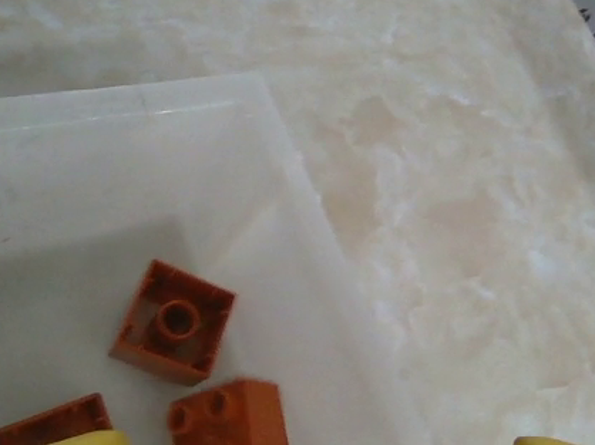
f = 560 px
Input: Work out how far pixel (x=565, y=159) is from the camera's viewpoint. [cm]
Output: Roughly 35.8 centimetres
Input: ok so pixel (x=49, y=440) and pixel (x=379, y=24), which one is further away from the camera in this shot
Output: Pixel (x=379, y=24)
Input: which is deeper pixel (x=325, y=358) or pixel (x=459, y=221)
Output: Pixel (x=459, y=221)
Input: Distance between pixel (x=322, y=275) and pixel (x=379, y=24) please
[cm]
Output: Roughly 22.2 centimetres
Input: How far does pixel (x=357, y=343) lie from the point of view of this shot, in cm?
Output: Roughly 15.0 centimetres
Input: Between pixel (x=325, y=358) and pixel (x=49, y=440), how far is it, in cm?
Output: Roughly 8.2 centimetres
Input: Is the gap between the camera and pixel (x=322, y=275) smaller than 35 centimetres? Answer yes or no.
Output: Yes
